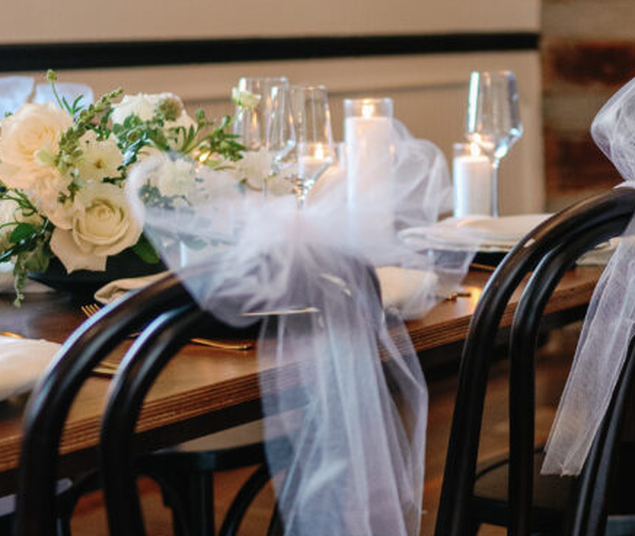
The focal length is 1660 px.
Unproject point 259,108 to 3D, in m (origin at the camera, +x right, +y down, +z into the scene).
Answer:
(-0.07, -0.20, 2.04)

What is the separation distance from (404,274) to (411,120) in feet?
10.3

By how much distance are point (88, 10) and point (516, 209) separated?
1.81 m

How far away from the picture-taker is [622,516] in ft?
6.76

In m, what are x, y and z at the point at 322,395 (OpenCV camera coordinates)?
(0.00, 0.10, 1.31)

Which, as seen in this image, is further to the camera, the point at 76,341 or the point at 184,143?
the point at 184,143

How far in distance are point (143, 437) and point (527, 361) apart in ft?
1.21

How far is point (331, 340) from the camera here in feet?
4.26

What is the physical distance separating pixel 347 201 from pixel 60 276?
0.76 metres

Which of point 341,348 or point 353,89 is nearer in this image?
point 341,348

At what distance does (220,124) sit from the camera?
7.05 feet

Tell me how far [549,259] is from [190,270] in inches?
18.0

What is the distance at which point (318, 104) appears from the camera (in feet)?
6.81

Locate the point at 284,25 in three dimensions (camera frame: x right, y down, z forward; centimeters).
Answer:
(-9, -67, 458)

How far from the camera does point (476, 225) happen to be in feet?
7.86

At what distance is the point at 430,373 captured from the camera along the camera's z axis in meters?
5.07

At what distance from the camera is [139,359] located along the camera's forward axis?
3.94 feet

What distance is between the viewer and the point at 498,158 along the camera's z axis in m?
2.56

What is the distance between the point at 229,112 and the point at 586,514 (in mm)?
2716

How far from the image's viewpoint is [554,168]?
18.1 ft

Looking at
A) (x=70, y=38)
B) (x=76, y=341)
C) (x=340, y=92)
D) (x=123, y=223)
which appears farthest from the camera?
(x=340, y=92)

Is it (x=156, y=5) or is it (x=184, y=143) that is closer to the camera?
(x=184, y=143)

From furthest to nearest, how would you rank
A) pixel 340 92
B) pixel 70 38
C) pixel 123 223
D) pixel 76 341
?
pixel 340 92 > pixel 70 38 > pixel 123 223 > pixel 76 341
